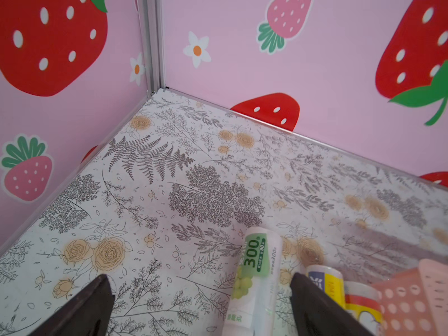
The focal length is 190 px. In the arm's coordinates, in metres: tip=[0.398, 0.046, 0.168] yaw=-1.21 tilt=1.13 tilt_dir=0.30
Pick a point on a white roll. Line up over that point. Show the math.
White roll: at (256, 279)
Where the gripper would land: (188, 307)
Offset right in the image ≈ 0.071 m
Offset up in the image ≈ 0.021 m
Image right, in the arm's axes = (cos(yaw), sin(yaw)) = (cos(-1.21), sin(-1.21)) = (0.353, -0.936)
Image up, in the arm's axes = (-sin(yaw), cos(yaw)) = (0.936, 0.353)
Move = offset right × image right + offset up × image up = 0.071 × (0.353, -0.936) + 0.021 × (0.936, 0.353) = (0.045, -0.059) m
Target = tip + move = (0.398, 0.046) + (0.045, -0.059) = (0.443, -0.013) m
Length of the move = √(0.045² + (-0.059)²) = 0.074 m
Lined up before the move (within 0.02 m)? 0.074 ≥ 0.02, so no
